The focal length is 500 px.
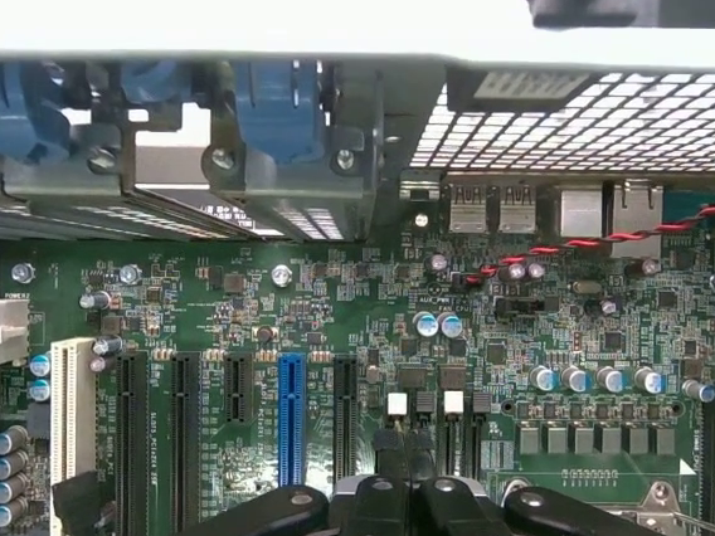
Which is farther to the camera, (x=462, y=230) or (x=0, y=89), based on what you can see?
(x=462, y=230)

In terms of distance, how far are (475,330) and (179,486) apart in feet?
0.43

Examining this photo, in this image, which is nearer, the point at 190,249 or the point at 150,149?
the point at 150,149

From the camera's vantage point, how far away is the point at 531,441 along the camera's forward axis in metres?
0.18

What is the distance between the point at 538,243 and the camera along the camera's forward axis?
190 millimetres

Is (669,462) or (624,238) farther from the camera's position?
(669,462)

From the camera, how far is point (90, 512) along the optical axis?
6.87 inches

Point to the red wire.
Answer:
(619,233)

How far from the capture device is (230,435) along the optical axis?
0.19 metres

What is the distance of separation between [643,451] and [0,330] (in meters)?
0.24

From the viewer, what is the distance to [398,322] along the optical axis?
192mm

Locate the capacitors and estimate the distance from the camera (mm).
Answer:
(575, 379), 183 mm

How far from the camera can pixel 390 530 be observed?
81 mm

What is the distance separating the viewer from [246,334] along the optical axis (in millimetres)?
193

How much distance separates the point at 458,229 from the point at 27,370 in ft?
0.57

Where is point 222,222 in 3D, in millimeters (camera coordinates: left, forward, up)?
(38, 139, 13)

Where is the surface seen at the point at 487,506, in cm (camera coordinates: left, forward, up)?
(-2.5, 9.5, -4.6)

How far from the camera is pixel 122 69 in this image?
0.08 metres

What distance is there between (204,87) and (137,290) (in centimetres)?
13.6
